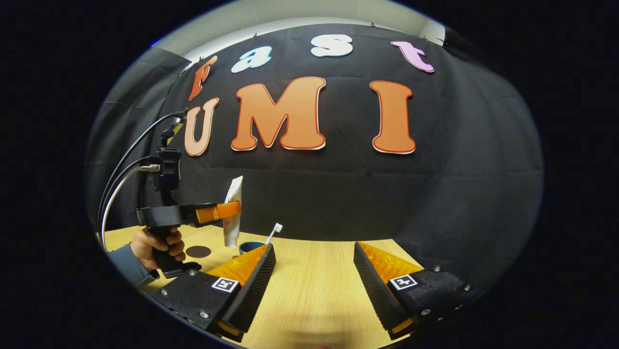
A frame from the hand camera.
- the surface at (358, 244) distance from viewpoint: 13.1 centimeters
- the dark round coaster distance from viewpoint: 36.5 centimeters
